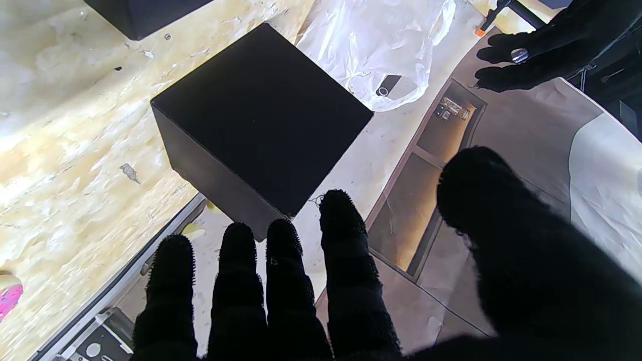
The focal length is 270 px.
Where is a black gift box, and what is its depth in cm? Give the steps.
Pixel: (260, 120)
Edges: (191, 71), (321, 182)
Apparent size = sqrt((321 - 191)**2 + (182 - 71)**2) = 171 px
Real size ~ 14.3 cm
Depth = focal length * real size / apparent size = 270 * 14.3 / 171 = 22.6 cm
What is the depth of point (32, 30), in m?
0.115
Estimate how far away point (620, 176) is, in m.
0.859
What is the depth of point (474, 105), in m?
0.862
